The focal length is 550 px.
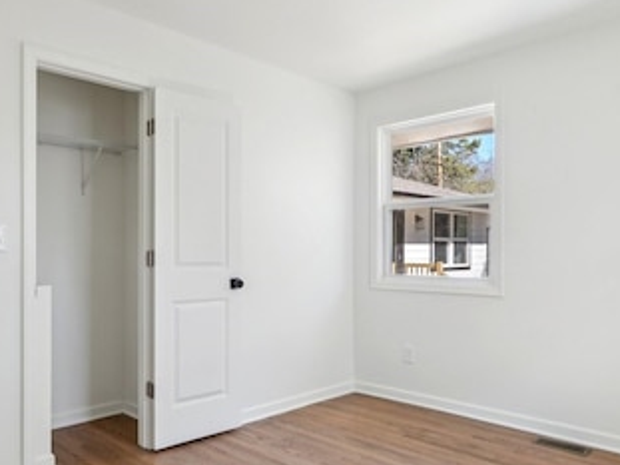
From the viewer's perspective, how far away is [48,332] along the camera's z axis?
107 inches

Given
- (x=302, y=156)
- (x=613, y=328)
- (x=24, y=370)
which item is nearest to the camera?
(x=24, y=370)

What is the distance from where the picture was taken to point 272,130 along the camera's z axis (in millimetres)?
3852

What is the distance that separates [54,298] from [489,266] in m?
2.89

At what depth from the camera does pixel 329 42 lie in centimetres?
348

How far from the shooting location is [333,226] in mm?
4315

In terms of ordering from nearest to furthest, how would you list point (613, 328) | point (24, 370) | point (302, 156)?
point (24, 370), point (613, 328), point (302, 156)

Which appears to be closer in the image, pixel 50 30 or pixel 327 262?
pixel 50 30

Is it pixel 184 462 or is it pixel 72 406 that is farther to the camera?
pixel 72 406

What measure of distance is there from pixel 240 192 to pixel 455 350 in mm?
1831

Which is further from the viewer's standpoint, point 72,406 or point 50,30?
point 72,406

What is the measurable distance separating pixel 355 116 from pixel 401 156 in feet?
1.68

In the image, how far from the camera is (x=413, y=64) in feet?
12.7

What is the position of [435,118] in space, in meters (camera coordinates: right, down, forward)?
(0.89, -0.81, 4.03)

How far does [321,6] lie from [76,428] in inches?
115

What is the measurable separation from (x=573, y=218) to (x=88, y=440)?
10.4 ft

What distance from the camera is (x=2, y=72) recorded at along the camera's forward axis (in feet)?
8.32

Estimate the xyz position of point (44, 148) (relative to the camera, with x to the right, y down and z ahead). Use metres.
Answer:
(-1.70, -0.53, 3.45)

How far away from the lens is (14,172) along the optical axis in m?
2.56

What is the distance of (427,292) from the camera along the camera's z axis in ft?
13.1

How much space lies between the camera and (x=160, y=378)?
3048mm

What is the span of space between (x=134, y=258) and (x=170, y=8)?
166 centimetres

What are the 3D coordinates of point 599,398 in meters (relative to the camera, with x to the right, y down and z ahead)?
(1.65, 0.96, 3.21)
